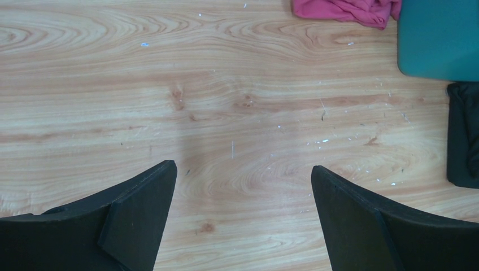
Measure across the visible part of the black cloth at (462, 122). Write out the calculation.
Actual size ~ 16.0 cm
Opposite edges: (462, 82), (462, 186)
Size in pixels = 186 - 82 = 104 px
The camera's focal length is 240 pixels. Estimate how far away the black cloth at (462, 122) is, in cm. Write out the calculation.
Distance = focal length * actual size / size in pixels = 240 * 16.0 / 104 = 36.9 cm
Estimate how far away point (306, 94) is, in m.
0.343
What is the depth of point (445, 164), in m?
0.377
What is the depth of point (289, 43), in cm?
34.4
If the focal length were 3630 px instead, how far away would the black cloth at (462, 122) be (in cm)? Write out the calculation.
Distance = focal length * actual size / size in pixels = 3630 * 16.0 / 104 = 558.5 cm
